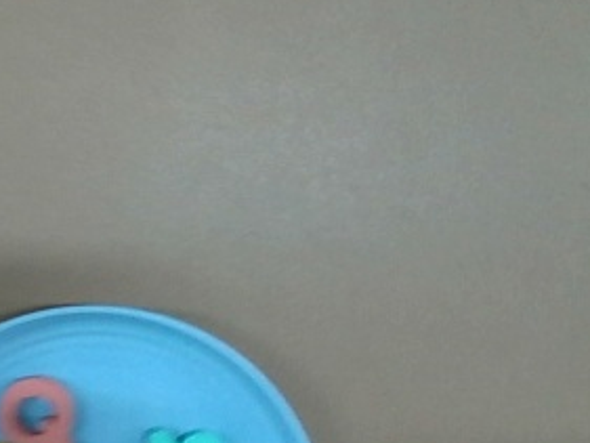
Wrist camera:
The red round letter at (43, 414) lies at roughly 34.3 centimetres from the camera.
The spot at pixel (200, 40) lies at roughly 35.9 centimetres from the camera.
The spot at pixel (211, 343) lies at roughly 33.7 centimetres from the camera.
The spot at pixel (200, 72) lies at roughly 35.9 centimetres from the camera.
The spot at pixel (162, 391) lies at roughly 35.1 centimetres from the camera.
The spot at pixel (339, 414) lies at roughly 37.2 centimetres from the camera.
